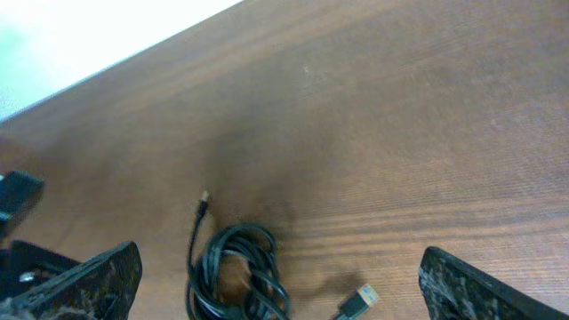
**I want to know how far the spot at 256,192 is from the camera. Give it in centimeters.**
33.0 centimeters

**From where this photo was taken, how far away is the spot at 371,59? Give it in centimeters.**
32.9 centimeters

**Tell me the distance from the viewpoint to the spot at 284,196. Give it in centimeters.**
31.3 centimeters

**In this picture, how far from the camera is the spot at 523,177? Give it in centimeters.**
22.7 centimeters

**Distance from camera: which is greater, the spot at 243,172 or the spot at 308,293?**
the spot at 243,172

